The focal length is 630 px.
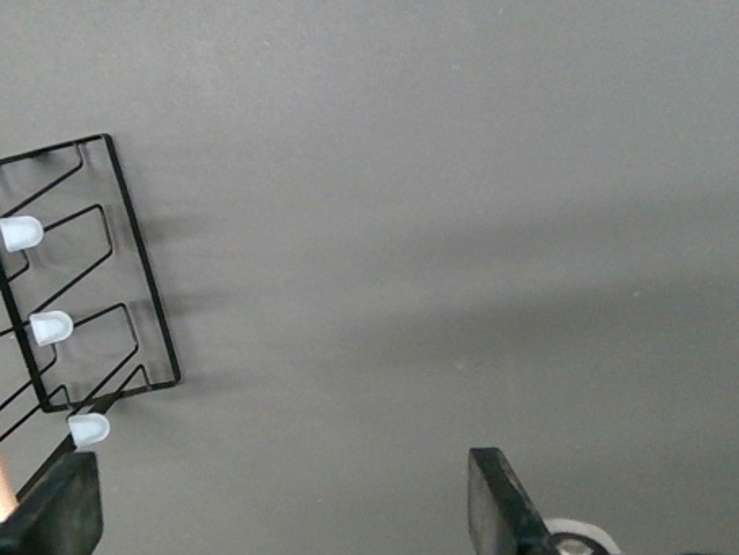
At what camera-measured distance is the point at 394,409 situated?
0.566 m

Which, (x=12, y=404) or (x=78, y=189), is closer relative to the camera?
(x=78, y=189)

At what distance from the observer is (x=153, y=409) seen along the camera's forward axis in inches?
22.22

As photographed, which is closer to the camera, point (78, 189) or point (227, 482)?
point (78, 189)

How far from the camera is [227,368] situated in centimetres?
55.4

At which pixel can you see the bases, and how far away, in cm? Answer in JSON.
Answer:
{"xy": [88, 430], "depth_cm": 40.3}

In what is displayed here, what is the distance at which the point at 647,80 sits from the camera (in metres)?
0.493

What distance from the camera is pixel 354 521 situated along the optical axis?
1.958ft

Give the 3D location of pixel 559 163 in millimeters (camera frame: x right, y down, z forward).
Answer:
(150, -91, 509)

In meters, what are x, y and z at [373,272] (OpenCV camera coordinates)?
(0.003, -0.004, 0.532)

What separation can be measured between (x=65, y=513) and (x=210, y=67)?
420 mm

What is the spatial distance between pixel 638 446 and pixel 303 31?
456mm

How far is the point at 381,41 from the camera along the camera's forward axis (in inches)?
18.97

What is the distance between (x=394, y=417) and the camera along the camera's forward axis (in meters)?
0.568

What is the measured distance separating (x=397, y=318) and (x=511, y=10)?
260mm

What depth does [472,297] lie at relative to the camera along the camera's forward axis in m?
0.539

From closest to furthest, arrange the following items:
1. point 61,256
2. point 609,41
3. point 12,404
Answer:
point 609,41 → point 61,256 → point 12,404

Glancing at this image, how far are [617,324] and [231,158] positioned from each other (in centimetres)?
35.1
